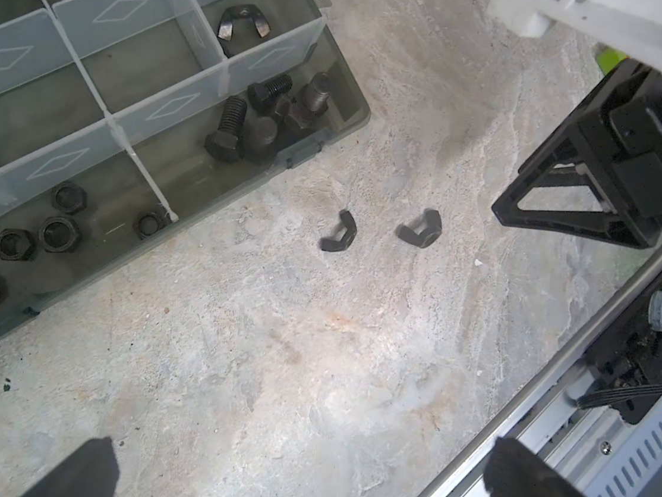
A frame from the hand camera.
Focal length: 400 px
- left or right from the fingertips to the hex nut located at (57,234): left
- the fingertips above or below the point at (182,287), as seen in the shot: below
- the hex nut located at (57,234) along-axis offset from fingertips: 6 inches
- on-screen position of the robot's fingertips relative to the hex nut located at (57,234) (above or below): below
